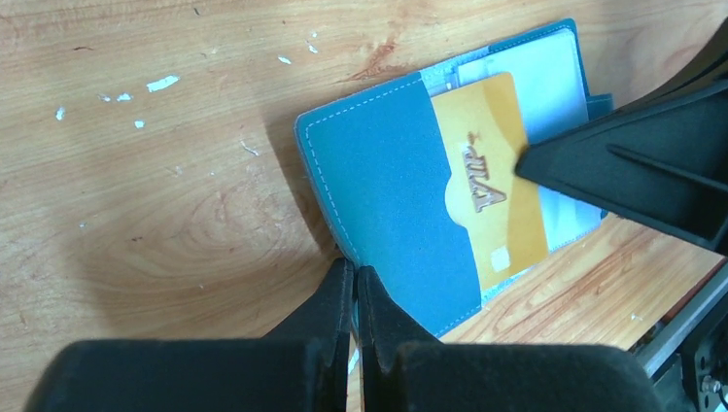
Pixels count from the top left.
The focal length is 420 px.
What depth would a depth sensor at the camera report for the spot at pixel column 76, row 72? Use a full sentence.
The depth of the spot at pixel column 76, row 72 is 4.2 in.
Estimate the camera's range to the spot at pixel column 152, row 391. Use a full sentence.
The spot at pixel column 152, row 391 sits 1.2 in from the camera.
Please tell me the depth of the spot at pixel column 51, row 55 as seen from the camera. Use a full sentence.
The depth of the spot at pixel column 51, row 55 is 4.1 in.
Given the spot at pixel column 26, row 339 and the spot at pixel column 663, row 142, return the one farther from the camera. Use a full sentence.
Between the spot at pixel column 26, row 339 and the spot at pixel column 663, row 142, the object deeper in the scene is the spot at pixel column 663, row 142.
